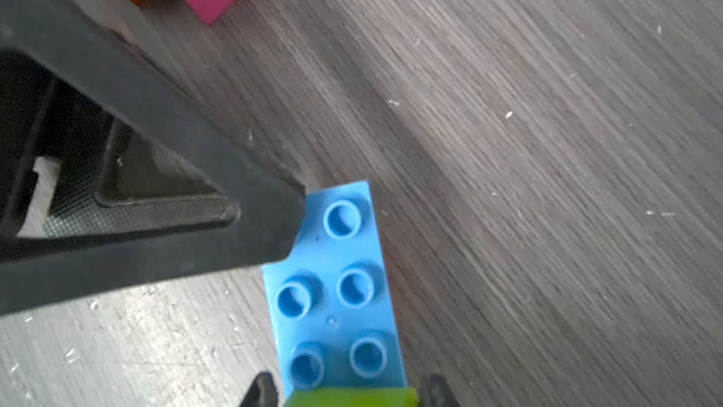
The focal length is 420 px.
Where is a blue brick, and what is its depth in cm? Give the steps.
Pixel: (328, 286)
Edges: (269, 305), (387, 283)
Size in the image = √((387 - 269)² + (305 - 283)²) = 120 px
True size ≈ 3.0 cm
Distance from the camera = focal length × true size / size in the image = 420 × 3.0 / 120 = 10.5 cm
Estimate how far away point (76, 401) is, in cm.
15.0
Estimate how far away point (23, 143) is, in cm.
8.4
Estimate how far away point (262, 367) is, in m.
0.14
